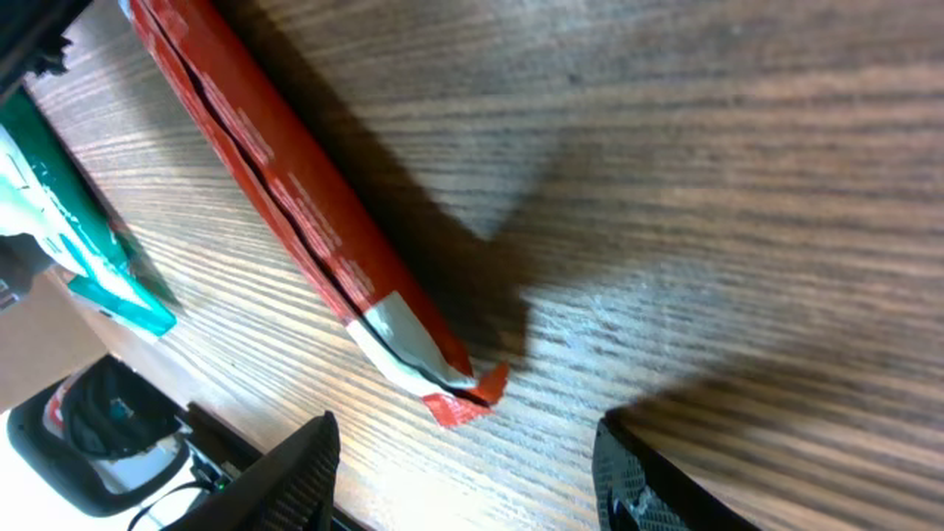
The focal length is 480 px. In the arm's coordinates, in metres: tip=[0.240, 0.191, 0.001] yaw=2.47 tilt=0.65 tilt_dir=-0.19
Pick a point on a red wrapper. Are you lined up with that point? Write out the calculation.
Red wrapper: at (303, 198)
Going straight down, the gripper lands at: (483, 417)
Error right in the image ≈ -0.040 m
Error up in the image ≈ 0.040 m
Image right, in the arm's axes = (cos(yaw), sin(yaw)) = (cos(2.47), sin(2.47)) = (-0.783, 0.622)
Image up, in the arm's axes = (-sin(yaw), cos(yaw)) = (-0.622, -0.783)
Move = error right × image right + error up × image up = -0.040 × (-0.783, 0.622) + 0.040 × (-0.622, -0.783) = (0.006, -0.056) m
Goal = tip + move = (0.240, 0.191) + (0.006, -0.056) = (0.246, 0.135) m
Distance to move = √(0.006² + (-0.056)²) = 0.056 m
Lined up (within 0.02 m)? 0.056 ≥ 0.02, so no
